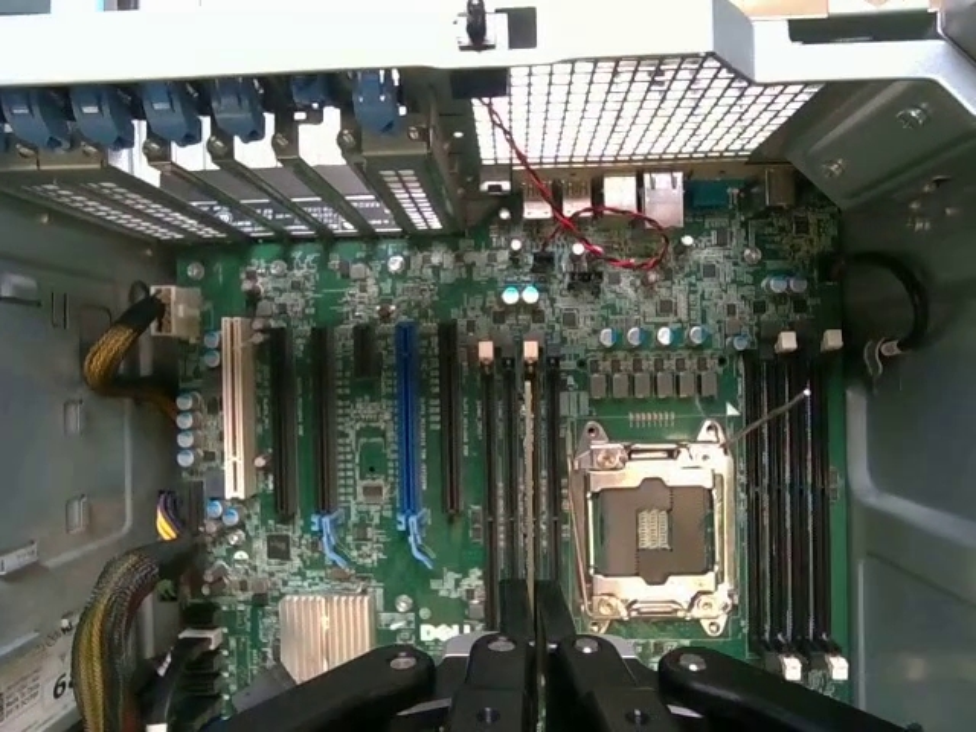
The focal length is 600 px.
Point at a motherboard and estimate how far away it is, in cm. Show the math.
Pixel: (424, 420)
Edge pixels: (179, 455), (843, 437)
Span in the image = sqrt((843 - 179)**2 + (455 - 437)**2) = 664 px
Real span ~ 32.1 cm
Distance = focal length * real span / span in the image = 600 * 32.1 / 664 = 29.0 cm
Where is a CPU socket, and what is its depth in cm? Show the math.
Pixel: (656, 504)
Edge pixels: (653, 445), (655, 617)
Span in the image = sqrt((655 - 653)**2 + (617 - 445)**2) = 172 px
Real span ~ 8.2 cm
Distance = focal length * real span / span in the image = 600 * 8.2 / 172 = 28.6 cm
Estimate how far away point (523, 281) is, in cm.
29.3
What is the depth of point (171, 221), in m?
0.258
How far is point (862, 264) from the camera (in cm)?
26.5
